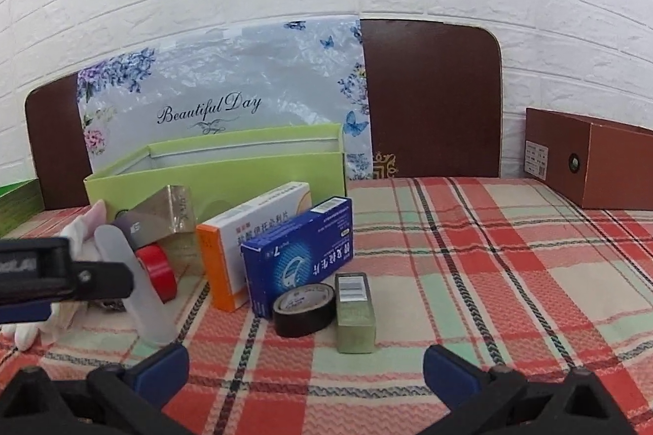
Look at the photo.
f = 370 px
[request] To move the black tape roll at <304, 309> onto the spot where the green bar at <355, 314> is, which way and how far in camera left/right, up/down and forward/back?
[a] 1.2 inches to the right, 0.0 inches down and 0.7 inches back
[b] 1.2 inches to the left, 0.0 inches down and 0.7 inches back
[reply] [a]
[request] Is the black tape roll under 3.1 inches wide?
[a] No
[b] Yes
[reply] [b]
[request] Camera directions only: what left/right, up/down and forward/back move takes the blue box at <298, 258> to the black tape roll at <304, 309>?
[a] 0.2 inches to the right, 1.3 inches up and 1.3 inches back
[b] 0.2 inches to the right, 1.3 inches down and 1.3 inches back
[reply] [b]
[request] Given a 0.36 inches finger opening, is the green bar too wide?
[a] Yes
[b] No
[reply] [a]
